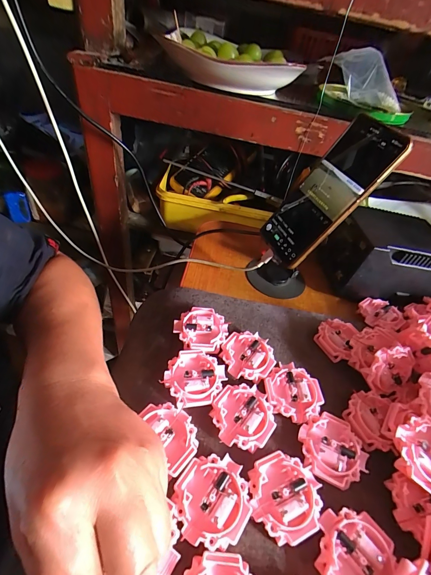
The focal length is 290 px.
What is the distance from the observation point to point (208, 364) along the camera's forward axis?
274 mm

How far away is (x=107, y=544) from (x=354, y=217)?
407mm

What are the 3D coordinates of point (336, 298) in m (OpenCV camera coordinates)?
(0.165, 0.016, 0.399)

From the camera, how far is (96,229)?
54.4cm

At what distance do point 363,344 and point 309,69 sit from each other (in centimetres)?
56.7

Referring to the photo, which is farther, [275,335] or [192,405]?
[275,335]

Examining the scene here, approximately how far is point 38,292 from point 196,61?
1.013ft

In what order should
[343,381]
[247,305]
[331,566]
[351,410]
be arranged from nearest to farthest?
1. [331,566]
2. [351,410]
3. [343,381]
4. [247,305]

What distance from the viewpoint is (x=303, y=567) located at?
0.641 ft

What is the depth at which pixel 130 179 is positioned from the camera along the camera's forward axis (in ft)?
1.825

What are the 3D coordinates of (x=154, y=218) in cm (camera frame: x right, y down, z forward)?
(-11.8, -13.5, 56.8)

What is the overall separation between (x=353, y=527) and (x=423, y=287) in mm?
304

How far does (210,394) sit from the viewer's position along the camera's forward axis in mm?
256

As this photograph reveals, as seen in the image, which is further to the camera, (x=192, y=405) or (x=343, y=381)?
(x=343, y=381)

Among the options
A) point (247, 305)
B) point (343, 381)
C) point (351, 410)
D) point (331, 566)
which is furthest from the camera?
point (247, 305)

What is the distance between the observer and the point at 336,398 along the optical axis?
29.7cm

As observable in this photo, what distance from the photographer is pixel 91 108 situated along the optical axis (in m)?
0.392

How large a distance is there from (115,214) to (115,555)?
47.4cm

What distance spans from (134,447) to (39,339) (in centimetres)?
13.0

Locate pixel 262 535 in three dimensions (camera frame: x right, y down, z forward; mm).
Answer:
(33, 174, 205)

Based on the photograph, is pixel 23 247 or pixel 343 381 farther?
pixel 343 381

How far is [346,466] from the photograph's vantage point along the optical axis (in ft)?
0.762

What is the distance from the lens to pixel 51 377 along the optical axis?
0.643 feet
